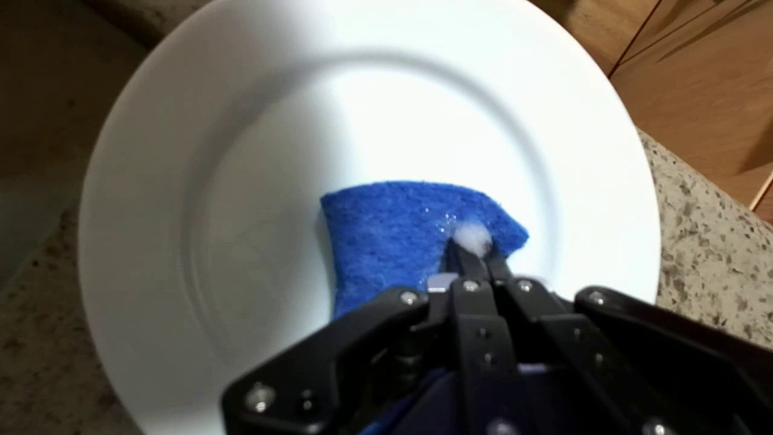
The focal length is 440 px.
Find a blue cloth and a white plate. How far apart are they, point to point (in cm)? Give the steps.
Blue cloth: pixel (381, 241), depth ≈ 16.8 cm
White plate: pixel (151, 211), depth ≈ 16.2 cm
Offset in the image plane ≈ 8.4 cm
Depth offset = 16.8 - 16.2 = 0.6 cm
Total distance = √(offset in the image plane² + depth offset²) = √(8.4² + 0.6²) = 8.4 cm
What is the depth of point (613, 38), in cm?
109.8
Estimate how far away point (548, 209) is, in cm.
18.2
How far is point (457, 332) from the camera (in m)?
0.099
